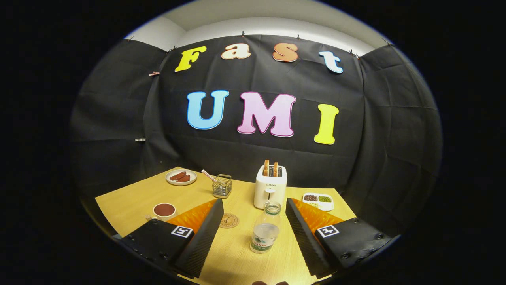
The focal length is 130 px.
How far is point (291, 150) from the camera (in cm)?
77.2
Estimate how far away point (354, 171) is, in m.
0.763
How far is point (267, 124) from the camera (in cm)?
76.8
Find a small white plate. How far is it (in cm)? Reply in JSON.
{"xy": [171, 173], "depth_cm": 68.1}
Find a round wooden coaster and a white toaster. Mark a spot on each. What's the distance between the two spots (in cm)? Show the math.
Round wooden coaster: at (229, 222), depth ≈ 37.5 cm
White toaster: at (269, 185), depth ≈ 45.4 cm
Difference in the image plane ≈ 20.0 cm
Depth difference = 45.4 − 37.5 = 7.9 cm
Distance = √(difference in the image plane² + depth difference²) = √(20.0² + 7.9²) = 21.5 cm
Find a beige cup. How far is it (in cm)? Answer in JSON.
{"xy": [164, 210], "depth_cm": 27.8}
